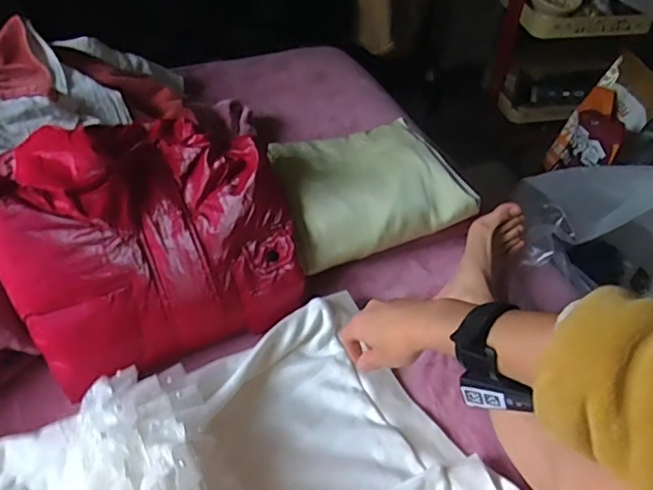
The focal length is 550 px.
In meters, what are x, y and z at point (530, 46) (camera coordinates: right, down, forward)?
(0.618, -0.599, 1.646)

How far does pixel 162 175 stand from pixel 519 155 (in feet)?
4.812

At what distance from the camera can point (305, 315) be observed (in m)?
0.714

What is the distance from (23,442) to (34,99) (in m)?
0.467

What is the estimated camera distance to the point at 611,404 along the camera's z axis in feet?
1.037

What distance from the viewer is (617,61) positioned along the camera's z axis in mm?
1522

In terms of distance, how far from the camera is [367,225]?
0.770 metres

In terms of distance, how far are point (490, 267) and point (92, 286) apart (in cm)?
50.7

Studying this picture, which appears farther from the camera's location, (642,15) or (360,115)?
(642,15)

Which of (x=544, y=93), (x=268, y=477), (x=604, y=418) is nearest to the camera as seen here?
(x=604, y=418)

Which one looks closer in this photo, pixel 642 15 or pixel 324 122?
pixel 324 122

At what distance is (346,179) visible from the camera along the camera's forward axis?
822 millimetres

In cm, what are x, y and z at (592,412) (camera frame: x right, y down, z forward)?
(15.9, 10.0, 32.4)

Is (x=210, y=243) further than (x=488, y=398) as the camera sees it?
Yes

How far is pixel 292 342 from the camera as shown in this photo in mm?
700

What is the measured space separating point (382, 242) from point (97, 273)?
37.0 cm

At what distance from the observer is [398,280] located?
2.695ft

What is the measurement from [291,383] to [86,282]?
26.0cm

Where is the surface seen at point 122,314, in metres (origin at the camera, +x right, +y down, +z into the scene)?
(-0.230, 0.078, 0.635)

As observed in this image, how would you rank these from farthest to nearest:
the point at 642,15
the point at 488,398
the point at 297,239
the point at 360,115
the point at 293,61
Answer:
the point at 642,15 → the point at 293,61 → the point at 360,115 → the point at 297,239 → the point at 488,398

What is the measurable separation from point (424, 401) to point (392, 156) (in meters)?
0.366

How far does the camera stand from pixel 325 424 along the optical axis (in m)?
0.643

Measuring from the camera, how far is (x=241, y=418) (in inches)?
24.15
